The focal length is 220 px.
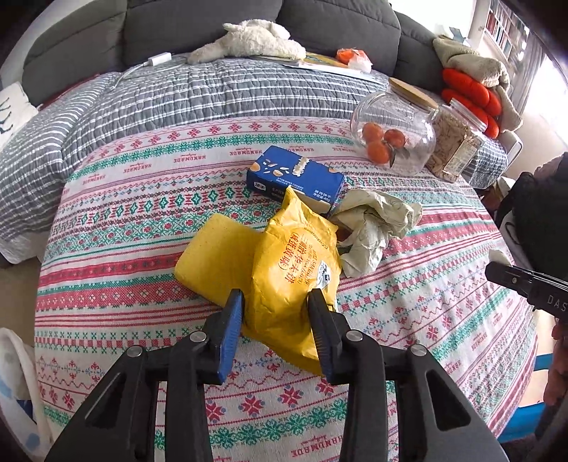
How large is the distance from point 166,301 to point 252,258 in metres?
0.08

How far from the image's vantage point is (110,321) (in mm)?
134

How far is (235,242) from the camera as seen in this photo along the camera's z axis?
15.5 cm

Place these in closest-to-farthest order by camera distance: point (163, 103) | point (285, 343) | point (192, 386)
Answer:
1. point (192, 386)
2. point (285, 343)
3. point (163, 103)

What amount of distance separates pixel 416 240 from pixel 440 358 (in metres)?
0.14

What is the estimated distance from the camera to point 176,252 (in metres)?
0.18

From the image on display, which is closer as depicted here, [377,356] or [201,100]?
[377,356]

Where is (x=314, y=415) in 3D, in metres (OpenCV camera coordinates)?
(0.027, 0.129, 0.120)

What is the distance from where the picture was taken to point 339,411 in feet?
0.40

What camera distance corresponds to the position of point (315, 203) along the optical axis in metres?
0.20

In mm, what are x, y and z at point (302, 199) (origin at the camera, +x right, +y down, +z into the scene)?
(23, -38, 203)

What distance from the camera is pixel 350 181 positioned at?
9.94 inches

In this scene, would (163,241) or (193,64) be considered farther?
(193,64)

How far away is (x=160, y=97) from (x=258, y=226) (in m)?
0.29

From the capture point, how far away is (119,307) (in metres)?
0.14

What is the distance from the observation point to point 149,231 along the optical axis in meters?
0.18

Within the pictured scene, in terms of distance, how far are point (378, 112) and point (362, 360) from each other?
11.57 inches
